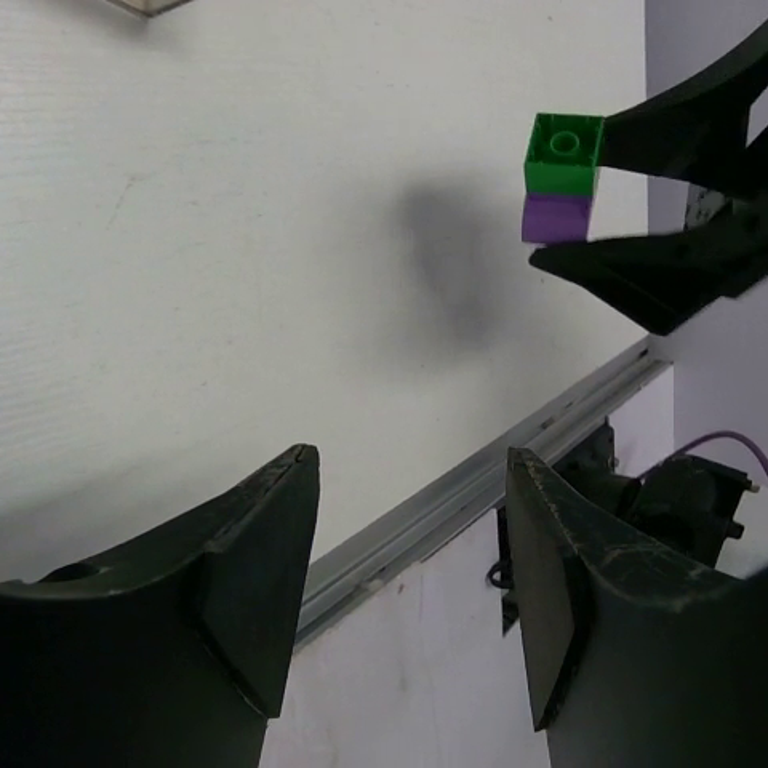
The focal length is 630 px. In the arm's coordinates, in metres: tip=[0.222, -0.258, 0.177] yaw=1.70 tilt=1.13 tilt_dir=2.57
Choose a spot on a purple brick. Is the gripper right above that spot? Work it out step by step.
Purple brick: at (552, 216)
Where the gripper would land: (90, 402)
Offset right in the image ~ 0.166 m
Offset up in the image ~ 0.080 m
Image right, in the arm's axes = (cos(yaw), sin(yaw)) = (cos(1.70), sin(1.70)) = (-0.129, 0.992)
Image up, in the arm's axes = (-sin(yaw), cos(yaw)) = (-0.992, -0.129)
Move = offset right * image right + offset up * image up = 0.166 * (-0.129, 0.992) + 0.080 * (-0.992, -0.129) = (-0.101, 0.154) m
New position = tip + move = (0.222, -0.258) + (-0.101, 0.154) = (0.121, -0.104) m
Length of the move = sqrt((-0.101)**2 + 0.154**2) = 0.184 m
Lined up (within 0.02 m)? 0.184 >= 0.02, so no
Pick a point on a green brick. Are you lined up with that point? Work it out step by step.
Green brick: at (560, 167)
Where the gripper would land: (90, 402)
Offset right in the image ~ 0.156 m
Offset up in the image ~ 0.100 m
Image right, in the arm's axes = (cos(yaw), sin(yaw)) = (cos(1.70), sin(1.70)) = (-0.129, 0.992)
Image up, in the arm's axes = (-sin(yaw), cos(yaw)) = (-0.992, -0.129)
Move = offset right * image right + offset up * image up = 0.156 * (-0.129, 0.992) + 0.100 * (-0.992, -0.129) = (-0.119, 0.142) m
New position = tip + move = (0.222, -0.258) + (-0.119, 0.142) = (0.103, -0.116) m
Length of the move = sqrt((-0.119)**2 + 0.142**2) = 0.185 m
Lined up (within 0.02 m)? 0.185 >= 0.02, so no
